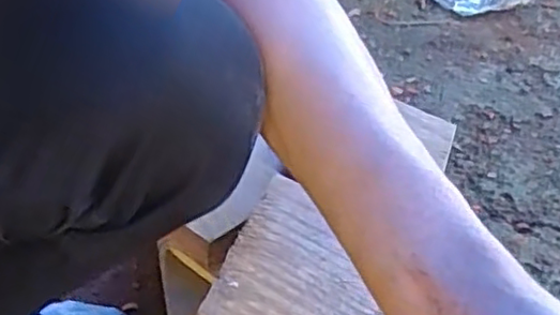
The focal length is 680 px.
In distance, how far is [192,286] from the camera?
55.7 cm

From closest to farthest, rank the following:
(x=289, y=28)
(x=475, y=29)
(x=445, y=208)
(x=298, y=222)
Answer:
(x=445, y=208) < (x=289, y=28) < (x=298, y=222) < (x=475, y=29)

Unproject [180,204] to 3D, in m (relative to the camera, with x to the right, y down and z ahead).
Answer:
(-0.046, 0.022, 0.319)

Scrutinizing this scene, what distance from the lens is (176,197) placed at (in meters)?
0.316

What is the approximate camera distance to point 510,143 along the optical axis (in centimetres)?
85.6

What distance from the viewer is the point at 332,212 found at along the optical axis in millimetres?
321

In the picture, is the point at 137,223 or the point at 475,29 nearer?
the point at 137,223

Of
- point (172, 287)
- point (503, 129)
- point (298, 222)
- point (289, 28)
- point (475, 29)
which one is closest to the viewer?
point (289, 28)

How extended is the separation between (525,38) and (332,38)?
2.634 feet

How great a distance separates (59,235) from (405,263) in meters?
0.158

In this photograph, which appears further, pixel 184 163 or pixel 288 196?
pixel 288 196

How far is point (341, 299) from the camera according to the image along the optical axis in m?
0.460

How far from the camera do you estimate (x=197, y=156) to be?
30.8 centimetres

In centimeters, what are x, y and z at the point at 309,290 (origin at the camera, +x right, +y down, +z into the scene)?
(2.0, 8.9, 45.9)

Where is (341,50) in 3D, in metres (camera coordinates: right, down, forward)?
(0.030, -0.053, 0.337)

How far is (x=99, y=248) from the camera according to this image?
1.056 ft

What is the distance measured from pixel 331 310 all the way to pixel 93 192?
209 mm

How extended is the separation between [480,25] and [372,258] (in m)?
0.859

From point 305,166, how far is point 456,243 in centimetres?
8.3

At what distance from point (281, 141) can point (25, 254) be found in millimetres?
137

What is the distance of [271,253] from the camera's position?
47.0 cm

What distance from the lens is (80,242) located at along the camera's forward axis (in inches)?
12.62

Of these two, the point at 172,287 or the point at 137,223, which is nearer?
the point at 137,223
